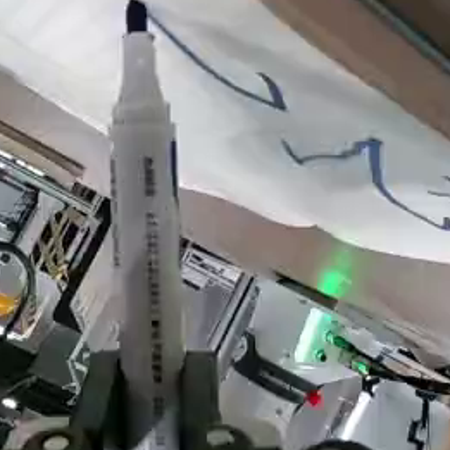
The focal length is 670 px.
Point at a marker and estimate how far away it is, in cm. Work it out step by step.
Pixel: (145, 185)
Edges: (118, 278), (180, 275)
Apparent span = sqrt((180 - 118)^2 + (278 - 275)^2) = 62 px
Real span ≈ 1.3 cm
Depth = focal length * real span / apparent span = 670 * 1.3 / 62 = 14.0 cm
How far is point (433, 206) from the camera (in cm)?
16.9
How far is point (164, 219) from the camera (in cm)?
13.5
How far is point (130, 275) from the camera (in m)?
0.14
